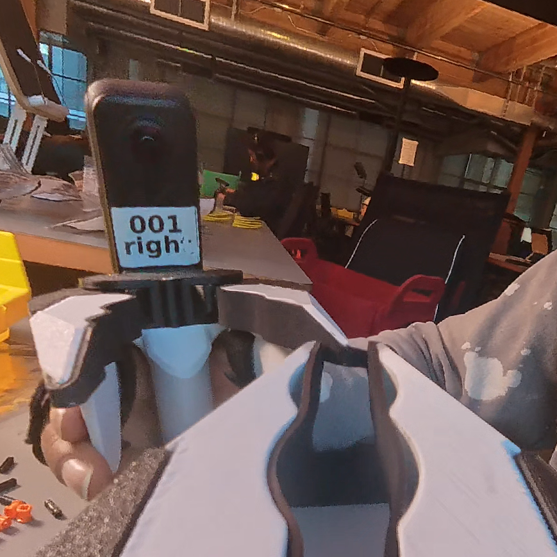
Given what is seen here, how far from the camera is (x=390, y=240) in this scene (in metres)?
1.522

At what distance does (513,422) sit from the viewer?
34.7 centimetres

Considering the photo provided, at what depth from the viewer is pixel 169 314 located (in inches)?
9.32

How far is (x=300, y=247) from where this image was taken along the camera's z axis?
1.462 meters

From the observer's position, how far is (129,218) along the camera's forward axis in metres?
0.273

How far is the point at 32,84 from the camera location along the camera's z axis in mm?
1111

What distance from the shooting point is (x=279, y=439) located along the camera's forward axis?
9.5 cm

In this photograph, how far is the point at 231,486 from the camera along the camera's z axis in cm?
8.4

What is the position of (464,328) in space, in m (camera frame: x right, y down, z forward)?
(0.151, 0.043, 0.401)

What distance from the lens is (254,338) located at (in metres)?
0.216
